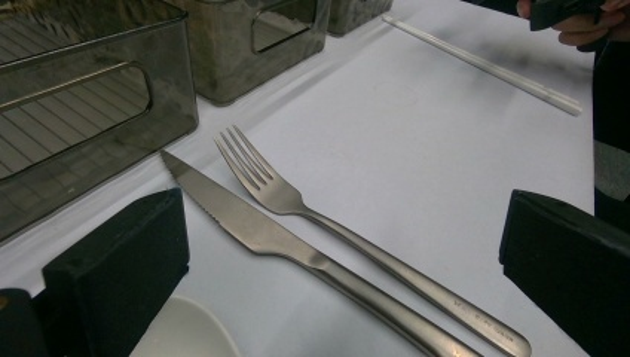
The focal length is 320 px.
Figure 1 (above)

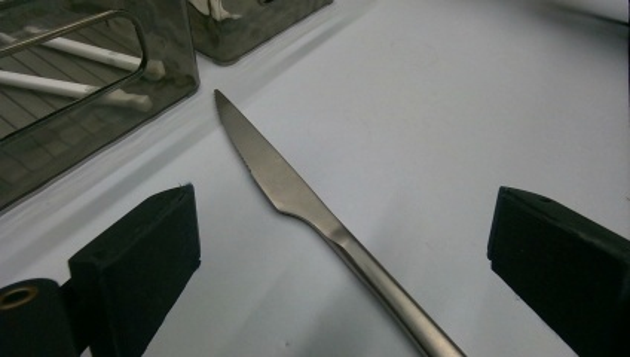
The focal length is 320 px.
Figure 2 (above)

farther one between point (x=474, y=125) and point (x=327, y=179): point (x=474, y=125)
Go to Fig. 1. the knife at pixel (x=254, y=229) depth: 18 cm
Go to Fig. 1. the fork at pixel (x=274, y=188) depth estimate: 20 cm
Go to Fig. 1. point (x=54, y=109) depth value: 22 cm
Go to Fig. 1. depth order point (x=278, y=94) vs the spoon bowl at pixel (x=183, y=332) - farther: point (x=278, y=94)
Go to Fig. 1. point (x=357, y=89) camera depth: 29 cm
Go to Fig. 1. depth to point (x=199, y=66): 23 cm
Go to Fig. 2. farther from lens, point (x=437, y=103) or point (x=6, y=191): point (x=437, y=103)
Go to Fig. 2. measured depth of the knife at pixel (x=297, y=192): 17 cm
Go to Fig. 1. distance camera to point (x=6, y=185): 14 cm
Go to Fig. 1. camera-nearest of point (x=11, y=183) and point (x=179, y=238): point (x=179, y=238)
